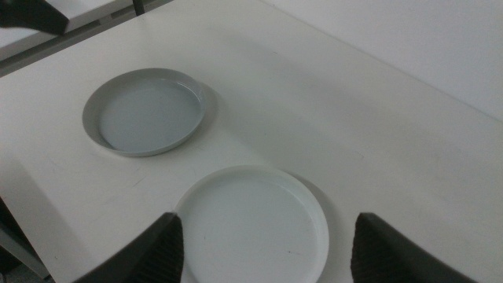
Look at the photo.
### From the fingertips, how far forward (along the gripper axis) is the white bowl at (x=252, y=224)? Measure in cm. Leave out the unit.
27.4

